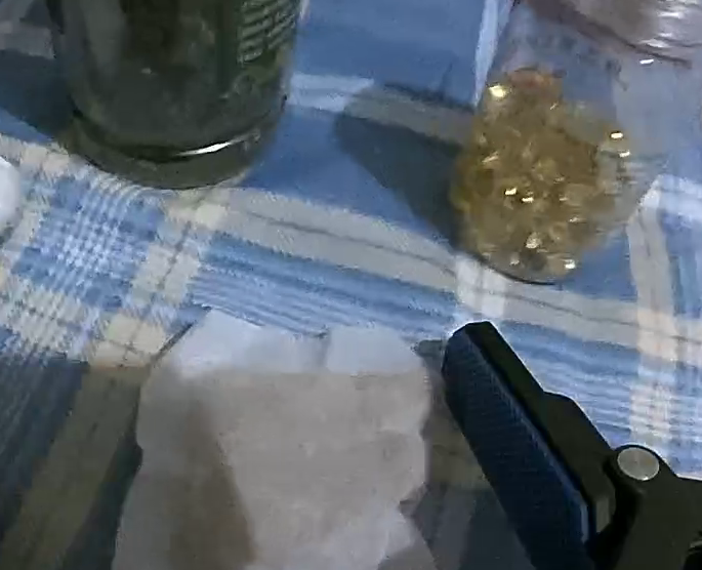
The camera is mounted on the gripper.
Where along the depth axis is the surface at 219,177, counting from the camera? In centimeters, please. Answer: Approximately 13.9 cm.
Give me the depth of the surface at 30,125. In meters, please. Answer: Approximately 0.139 m.
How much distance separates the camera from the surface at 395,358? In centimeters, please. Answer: Approximately 12.7 cm.
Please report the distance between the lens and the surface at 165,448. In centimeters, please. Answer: Approximately 10.8 cm.
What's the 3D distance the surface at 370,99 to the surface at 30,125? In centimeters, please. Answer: Approximately 8.9 cm.
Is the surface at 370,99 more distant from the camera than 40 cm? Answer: No.
